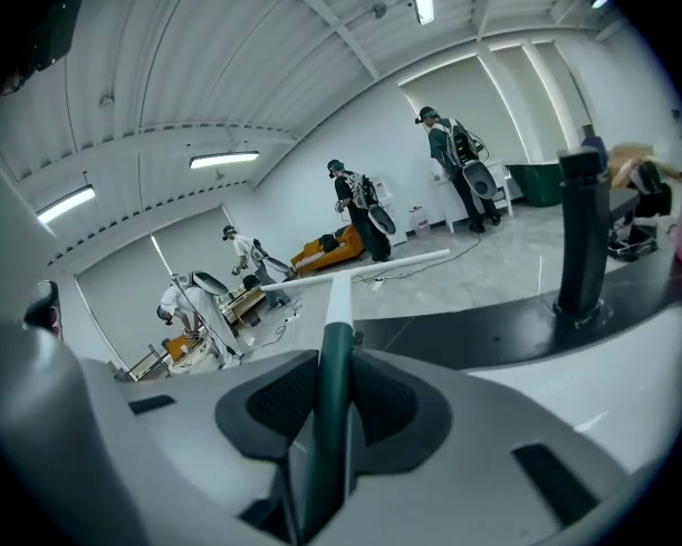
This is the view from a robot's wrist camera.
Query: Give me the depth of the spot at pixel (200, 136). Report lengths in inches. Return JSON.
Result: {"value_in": 49.7}
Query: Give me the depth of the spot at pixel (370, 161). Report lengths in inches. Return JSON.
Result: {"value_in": 98.4}
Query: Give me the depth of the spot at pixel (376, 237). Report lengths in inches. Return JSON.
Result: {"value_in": 84.6}
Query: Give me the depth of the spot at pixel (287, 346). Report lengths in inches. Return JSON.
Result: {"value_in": 65.7}
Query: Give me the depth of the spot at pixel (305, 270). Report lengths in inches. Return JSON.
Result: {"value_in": 142.1}
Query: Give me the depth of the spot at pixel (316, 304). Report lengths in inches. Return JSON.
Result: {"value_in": 88.6}
